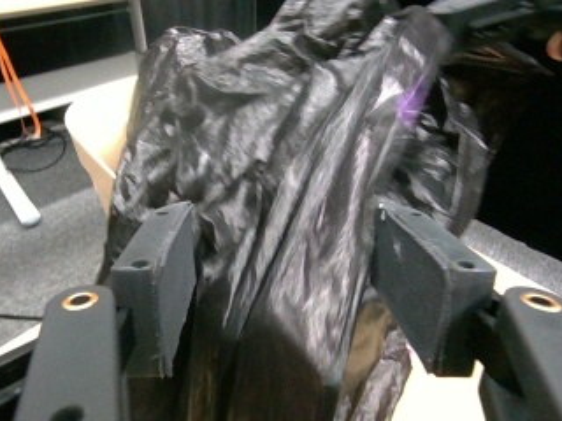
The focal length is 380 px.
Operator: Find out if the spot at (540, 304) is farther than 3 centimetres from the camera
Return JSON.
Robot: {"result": true}
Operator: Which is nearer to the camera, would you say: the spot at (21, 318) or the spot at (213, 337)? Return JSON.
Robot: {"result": "spot at (213, 337)"}
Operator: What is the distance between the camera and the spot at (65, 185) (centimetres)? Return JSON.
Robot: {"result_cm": 153.7}
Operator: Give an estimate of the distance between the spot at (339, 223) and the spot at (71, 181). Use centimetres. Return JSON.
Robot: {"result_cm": 171.4}
